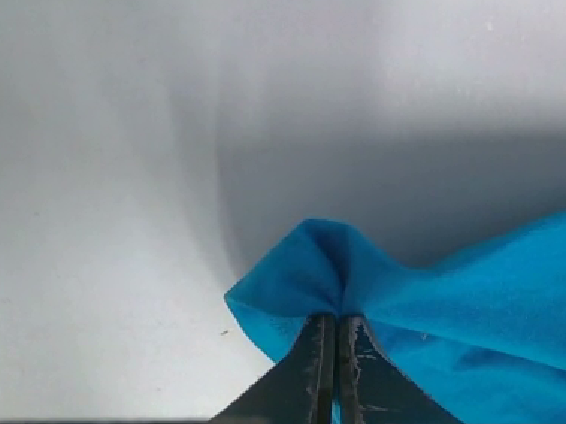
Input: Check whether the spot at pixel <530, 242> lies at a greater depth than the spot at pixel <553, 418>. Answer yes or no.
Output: no
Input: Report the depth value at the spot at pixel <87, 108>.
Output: 153 mm
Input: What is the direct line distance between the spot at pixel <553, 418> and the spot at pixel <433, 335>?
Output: 77 mm
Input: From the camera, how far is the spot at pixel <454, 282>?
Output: 170 mm
